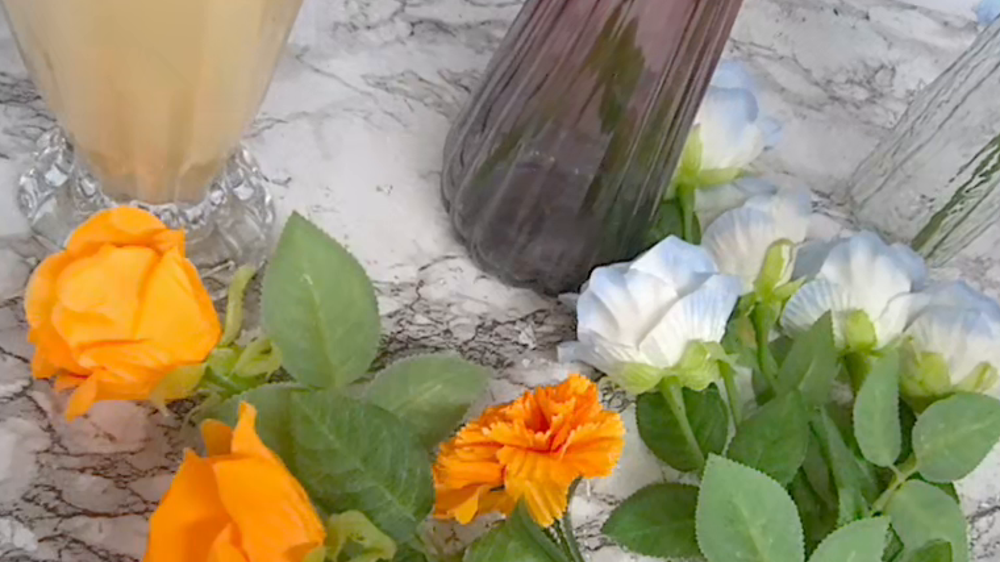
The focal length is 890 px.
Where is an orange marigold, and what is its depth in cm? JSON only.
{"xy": [546, 442], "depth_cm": 29.2}
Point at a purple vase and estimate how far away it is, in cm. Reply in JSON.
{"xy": [565, 146], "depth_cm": 35.9}
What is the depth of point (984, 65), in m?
0.464
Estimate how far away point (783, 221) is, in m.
0.424
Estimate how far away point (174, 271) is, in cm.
30.3
